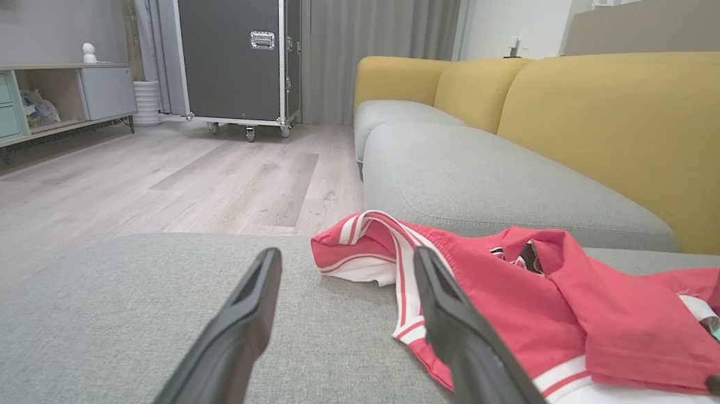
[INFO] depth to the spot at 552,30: 6 feet.
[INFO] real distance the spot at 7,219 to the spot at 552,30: 8 feet.
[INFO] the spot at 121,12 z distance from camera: 9 feet.
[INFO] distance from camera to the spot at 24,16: 6 feet.
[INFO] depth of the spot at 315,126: 11 feet.
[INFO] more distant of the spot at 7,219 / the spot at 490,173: The spot at 7,219.
